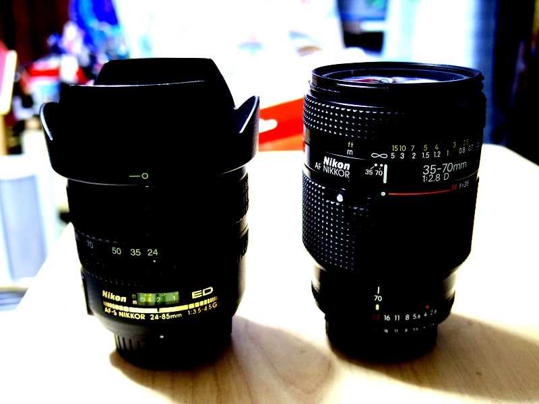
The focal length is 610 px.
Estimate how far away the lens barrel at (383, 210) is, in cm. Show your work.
Endpoints: (394, 61), (394, 359)
Physical size: about 12.9 cm
Apparent size = 359 - 61 = 298 px
Depth = focal length * physical size / apparent size = 610 * 12.9 / 298 = 26.4 cm
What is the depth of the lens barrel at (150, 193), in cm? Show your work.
Endpoints: (150, 57), (150, 367)
Physical size: about 13.3 cm
Apparent size = 367 - 57 = 310 px
Depth = focal length * physical size / apparent size = 610 * 13.3 / 310 = 26.2 cm
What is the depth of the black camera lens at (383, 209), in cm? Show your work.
Endpoints: (396, 61), (390, 356)
Physical size: about 12.8 cm
Apparent size = sqrt((396 - 390)^2 + (356 - 61)^2) = 295 px
Depth = focal length * physical size / apparent size = 610 * 12.8 / 295 = 26.5 cm
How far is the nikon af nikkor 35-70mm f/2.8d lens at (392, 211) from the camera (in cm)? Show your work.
Endpoints: (396, 62), (390, 359)
Physical size: about 12.9 cm
Apparent size = sqrt((396 - 390)^2 + (359 - 62)^2) = 297 px
Depth = focal length * physical size / apparent size = 610 * 12.9 / 297 = 26.5 cm
